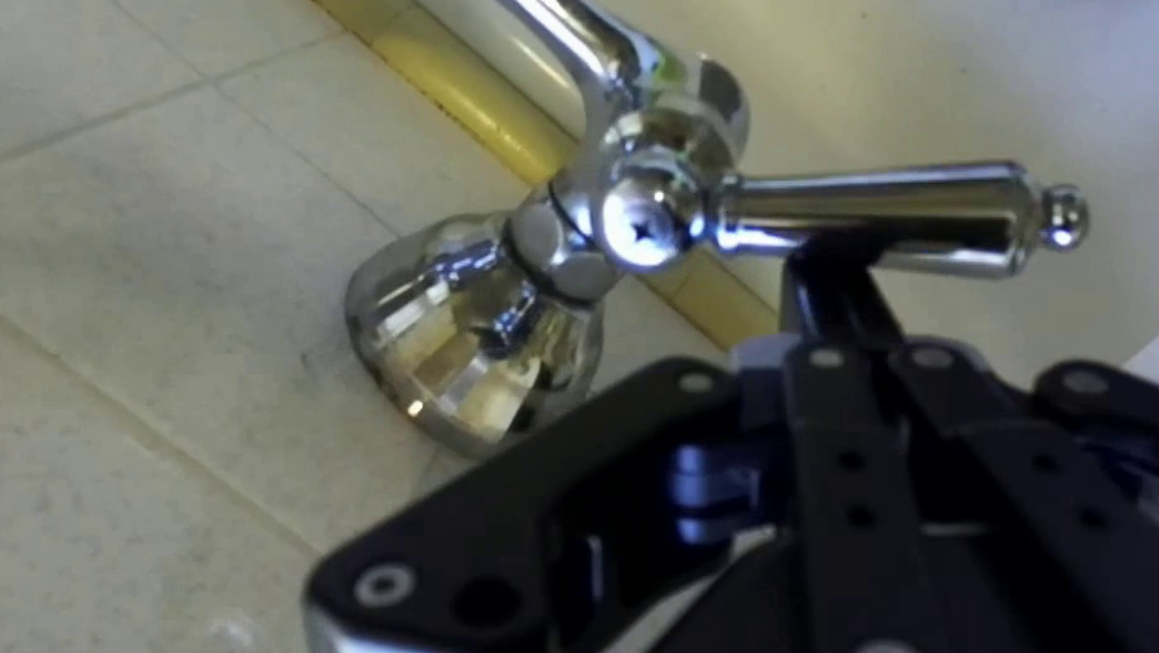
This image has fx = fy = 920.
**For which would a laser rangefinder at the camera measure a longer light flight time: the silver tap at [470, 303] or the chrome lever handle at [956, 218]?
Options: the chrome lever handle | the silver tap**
the silver tap

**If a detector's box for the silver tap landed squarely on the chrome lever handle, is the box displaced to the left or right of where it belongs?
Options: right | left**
right

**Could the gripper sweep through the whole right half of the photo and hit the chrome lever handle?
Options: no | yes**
yes

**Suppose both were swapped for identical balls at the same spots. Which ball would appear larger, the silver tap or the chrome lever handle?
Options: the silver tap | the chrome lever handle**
the chrome lever handle

